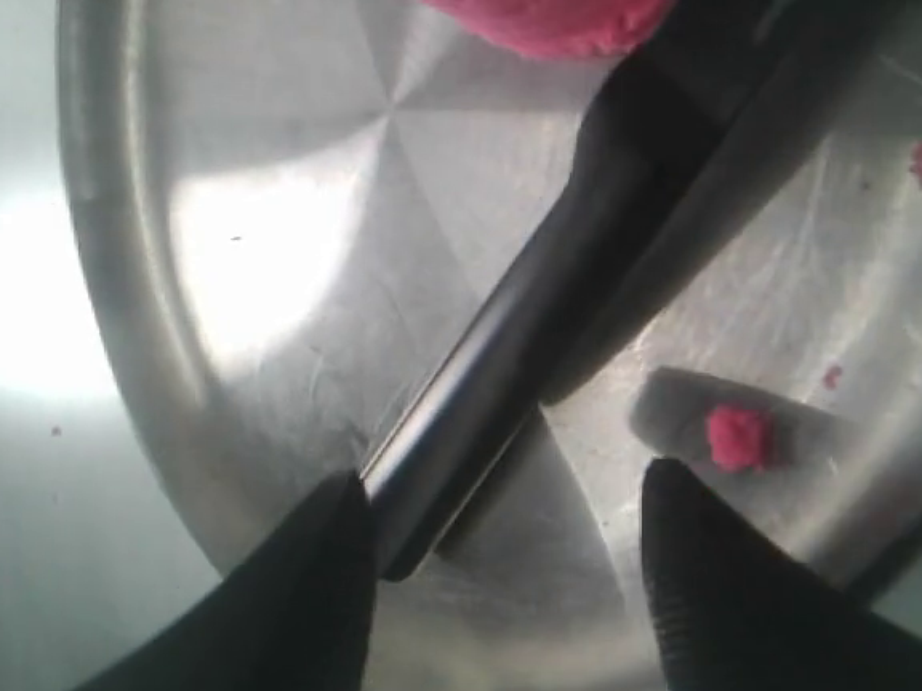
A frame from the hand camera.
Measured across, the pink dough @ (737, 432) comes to 11 millimeters.
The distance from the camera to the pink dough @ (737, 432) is 140 millimeters.
